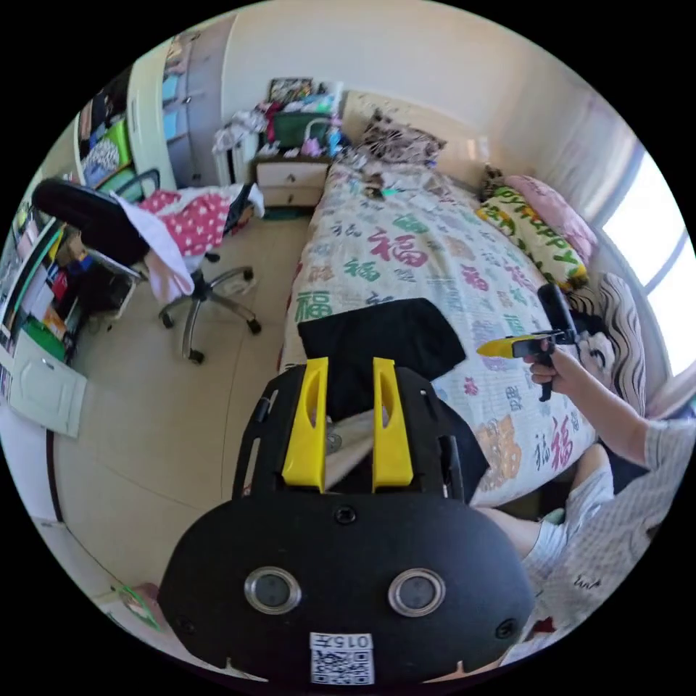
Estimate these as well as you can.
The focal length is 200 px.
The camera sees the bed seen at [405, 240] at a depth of 70.8 centimetres.
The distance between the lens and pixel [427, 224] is 80.7 centimetres.
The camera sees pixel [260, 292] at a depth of 109.2 centimetres.
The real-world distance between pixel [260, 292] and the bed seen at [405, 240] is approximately 84.3 centimetres.
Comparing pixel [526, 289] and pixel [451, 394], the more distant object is pixel [526, 289].
